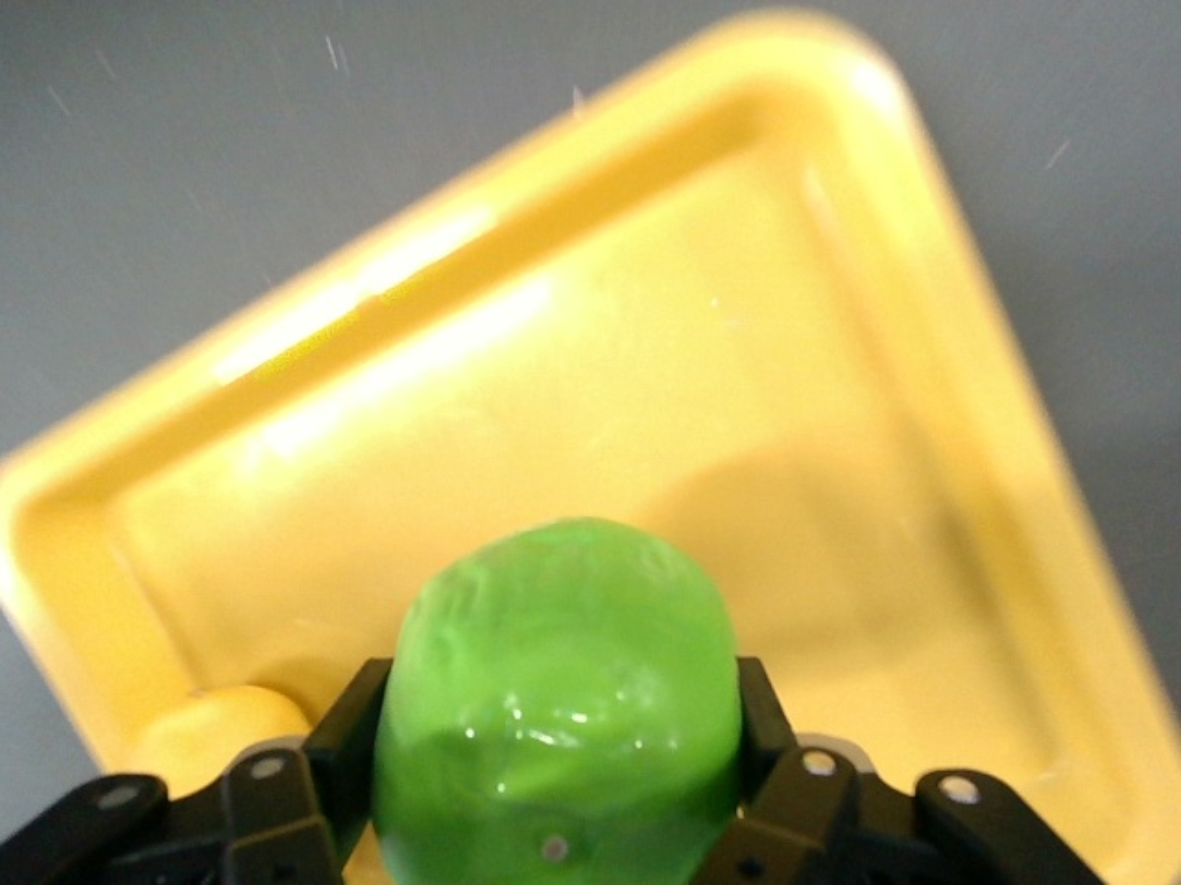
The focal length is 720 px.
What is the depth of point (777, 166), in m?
0.202
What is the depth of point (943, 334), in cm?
18.5
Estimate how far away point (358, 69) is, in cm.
21.9
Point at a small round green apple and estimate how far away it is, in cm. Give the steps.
Location: (556, 692)
Endpoints: (384, 701), (739, 701)
Size in pixels = 739 - 384 = 355 px
Real size ≈ 6.3 cm
Distance from the camera = focal length · real size / size in pixels = 720 · 6.3 / 355 = 12.8 cm
